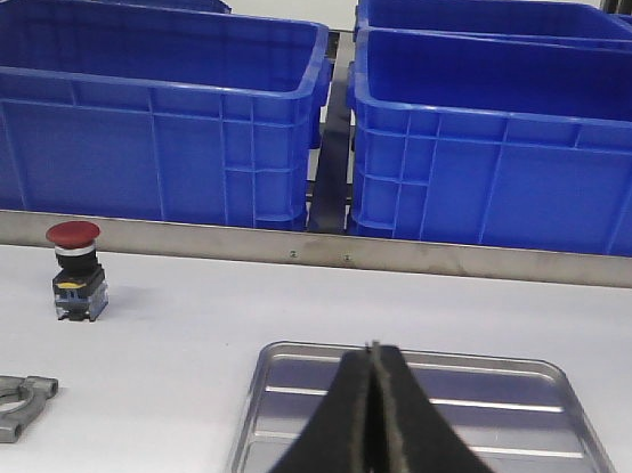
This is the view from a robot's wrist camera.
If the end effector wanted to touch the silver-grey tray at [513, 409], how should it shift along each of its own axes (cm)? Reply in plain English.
10 centimetres right, 19 centimetres down and 24 centimetres forward to reach the silver-grey tray.
